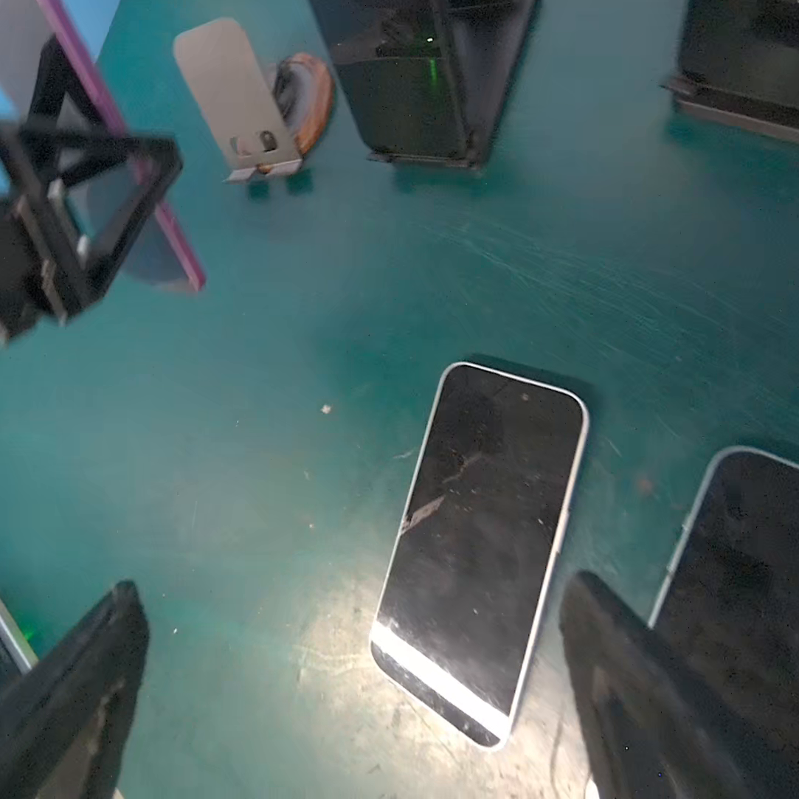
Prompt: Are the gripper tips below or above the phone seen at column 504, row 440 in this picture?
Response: Below

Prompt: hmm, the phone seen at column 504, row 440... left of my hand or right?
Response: Right

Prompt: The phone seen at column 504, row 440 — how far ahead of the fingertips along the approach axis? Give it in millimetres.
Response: Approx. 132 mm

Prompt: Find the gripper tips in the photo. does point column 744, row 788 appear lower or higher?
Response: Lower

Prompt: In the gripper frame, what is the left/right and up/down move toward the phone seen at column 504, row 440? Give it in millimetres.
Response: 80 mm to the right / 59 mm down

